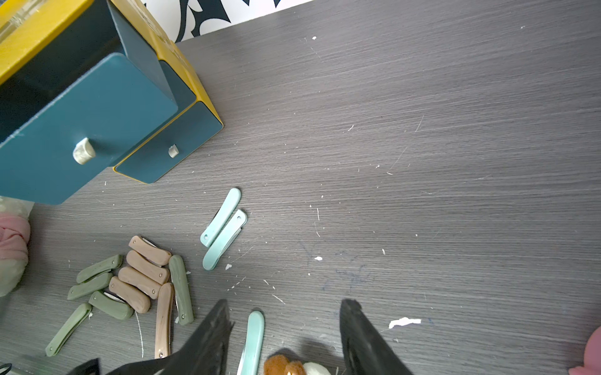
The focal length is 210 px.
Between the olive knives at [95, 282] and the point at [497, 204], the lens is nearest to the point at [497, 204].
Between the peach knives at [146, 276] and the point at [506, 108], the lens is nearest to the point at [506, 108].
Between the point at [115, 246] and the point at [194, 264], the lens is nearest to the point at [194, 264].
